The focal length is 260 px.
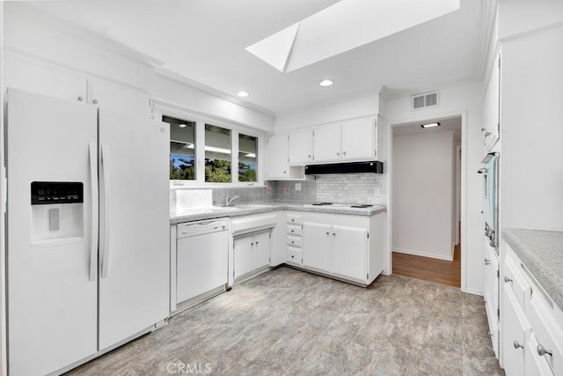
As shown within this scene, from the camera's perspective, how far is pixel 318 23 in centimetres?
239

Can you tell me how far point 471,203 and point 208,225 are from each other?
2.89 meters

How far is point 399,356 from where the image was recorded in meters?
1.87

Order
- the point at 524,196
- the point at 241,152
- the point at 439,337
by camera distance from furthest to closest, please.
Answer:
1. the point at 241,152
2. the point at 439,337
3. the point at 524,196

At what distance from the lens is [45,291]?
5.24ft

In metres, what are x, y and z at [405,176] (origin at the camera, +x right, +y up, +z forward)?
(2.20, 0.20, 4.62)

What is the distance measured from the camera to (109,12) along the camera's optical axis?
5.87 feet

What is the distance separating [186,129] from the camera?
3230 mm

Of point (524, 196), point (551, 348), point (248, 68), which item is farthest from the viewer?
point (248, 68)

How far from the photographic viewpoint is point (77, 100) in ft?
6.63

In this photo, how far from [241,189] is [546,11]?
3550 millimetres

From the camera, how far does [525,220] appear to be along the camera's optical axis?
5.12 ft

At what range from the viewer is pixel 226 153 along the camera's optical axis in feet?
12.4

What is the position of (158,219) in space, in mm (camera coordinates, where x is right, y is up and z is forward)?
(-1014, -262, 2158)

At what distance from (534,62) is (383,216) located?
86.8 inches

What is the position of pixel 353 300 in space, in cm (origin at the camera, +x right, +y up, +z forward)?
(75, -118, 274)

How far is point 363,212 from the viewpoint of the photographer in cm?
301

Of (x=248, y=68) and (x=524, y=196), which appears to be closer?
(x=524, y=196)

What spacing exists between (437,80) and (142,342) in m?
3.79

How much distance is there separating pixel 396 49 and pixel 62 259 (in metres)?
2.93

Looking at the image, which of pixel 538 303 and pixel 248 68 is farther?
pixel 248 68

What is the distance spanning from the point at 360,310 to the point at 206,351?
1454mm
